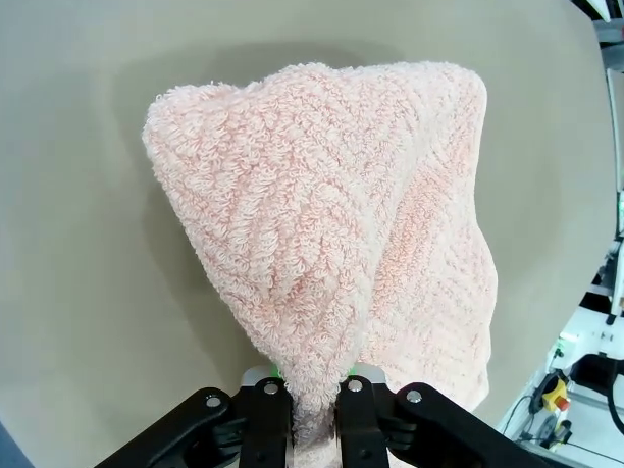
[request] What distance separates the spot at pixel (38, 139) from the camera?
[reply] 121 millimeters
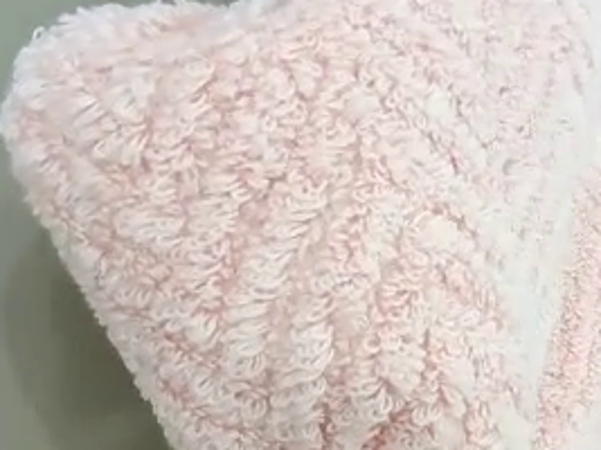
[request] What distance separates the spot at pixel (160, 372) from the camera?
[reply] 113 millimeters
